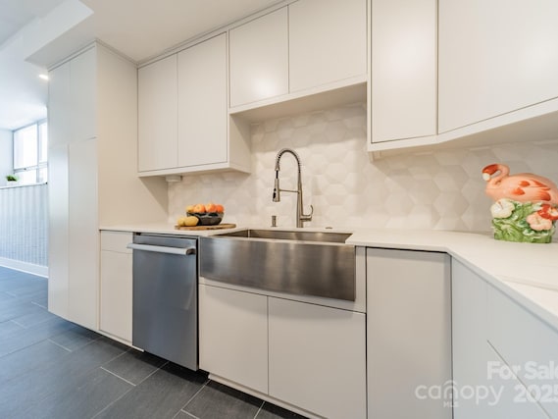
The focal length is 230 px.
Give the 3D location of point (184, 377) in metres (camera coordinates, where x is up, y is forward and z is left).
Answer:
(-1.00, 1.37, 0.56)

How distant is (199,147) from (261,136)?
1.59ft

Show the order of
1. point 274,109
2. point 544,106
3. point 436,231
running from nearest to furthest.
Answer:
point 544,106 → point 436,231 → point 274,109

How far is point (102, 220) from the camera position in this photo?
175 centimetres

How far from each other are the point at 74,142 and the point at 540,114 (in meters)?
2.77

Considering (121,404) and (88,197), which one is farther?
(88,197)

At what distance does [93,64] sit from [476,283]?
263 cm

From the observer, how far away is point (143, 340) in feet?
4.81

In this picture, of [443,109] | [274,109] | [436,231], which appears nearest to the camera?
[443,109]

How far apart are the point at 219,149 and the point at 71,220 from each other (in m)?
1.39

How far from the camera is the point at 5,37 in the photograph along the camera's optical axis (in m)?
2.13

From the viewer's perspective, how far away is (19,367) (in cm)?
142

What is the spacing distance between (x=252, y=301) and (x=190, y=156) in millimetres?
1216

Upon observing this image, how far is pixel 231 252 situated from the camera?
1.14 meters

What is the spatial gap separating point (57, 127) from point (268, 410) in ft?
8.74

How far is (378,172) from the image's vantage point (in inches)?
59.4

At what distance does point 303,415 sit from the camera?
1079mm

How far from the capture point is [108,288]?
1.66 meters

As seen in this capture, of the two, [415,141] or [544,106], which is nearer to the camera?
[544,106]

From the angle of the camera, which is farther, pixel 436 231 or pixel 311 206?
pixel 311 206

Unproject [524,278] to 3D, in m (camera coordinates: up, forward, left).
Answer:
(-0.14, 0.47, -0.49)

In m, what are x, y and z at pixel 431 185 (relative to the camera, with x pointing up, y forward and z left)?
(0.14, 1.39, -0.90)

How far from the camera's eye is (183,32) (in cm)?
169
